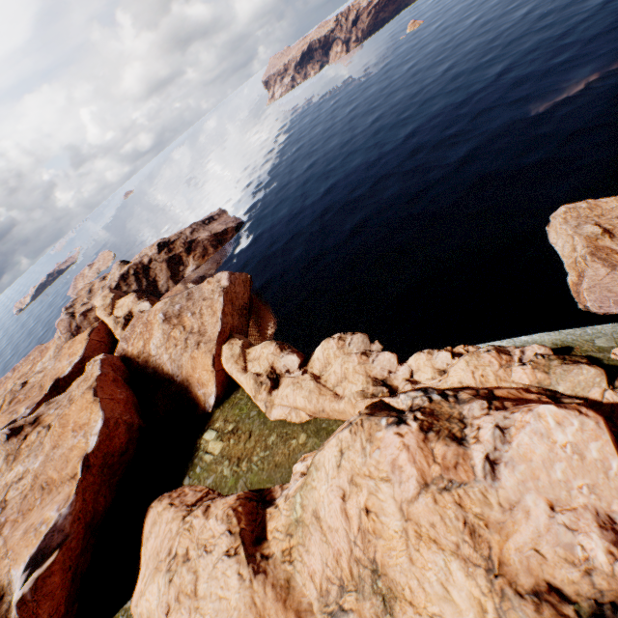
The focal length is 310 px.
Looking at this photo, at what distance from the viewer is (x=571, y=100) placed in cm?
4466

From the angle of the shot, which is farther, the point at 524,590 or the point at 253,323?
the point at 253,323

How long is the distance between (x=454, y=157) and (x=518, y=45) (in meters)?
37.7

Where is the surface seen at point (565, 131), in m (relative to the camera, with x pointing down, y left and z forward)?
(-23.74, -34.35, 41.41)

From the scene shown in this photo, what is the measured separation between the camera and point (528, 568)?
48.0 feet

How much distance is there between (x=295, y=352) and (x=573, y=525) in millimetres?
28596

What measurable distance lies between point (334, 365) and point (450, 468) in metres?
17.2

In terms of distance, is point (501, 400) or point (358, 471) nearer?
point (358, 471)

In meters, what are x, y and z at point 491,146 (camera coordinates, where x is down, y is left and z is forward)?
(-25.13, -28.26, 47.72)

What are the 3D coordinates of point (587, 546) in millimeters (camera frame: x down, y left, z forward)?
(11076, -13016, 14438)

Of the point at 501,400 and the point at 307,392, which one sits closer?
the point at 501,400

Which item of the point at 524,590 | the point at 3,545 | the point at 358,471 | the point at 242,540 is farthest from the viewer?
the point at 3,545

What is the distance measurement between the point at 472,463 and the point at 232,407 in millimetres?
29415

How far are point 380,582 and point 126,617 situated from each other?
22.0 m

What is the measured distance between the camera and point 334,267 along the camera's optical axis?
4934 cm

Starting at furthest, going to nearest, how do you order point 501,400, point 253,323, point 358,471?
point 253,323, point 501,400, point 358,471

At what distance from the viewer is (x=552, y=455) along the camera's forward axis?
16281 mm

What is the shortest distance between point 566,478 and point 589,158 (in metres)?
39.0

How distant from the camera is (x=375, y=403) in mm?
24891

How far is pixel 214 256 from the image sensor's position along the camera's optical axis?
79000 mm

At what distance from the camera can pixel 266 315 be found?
2004 inches

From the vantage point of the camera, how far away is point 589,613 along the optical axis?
13148 millimetres

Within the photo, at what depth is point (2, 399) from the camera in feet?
202
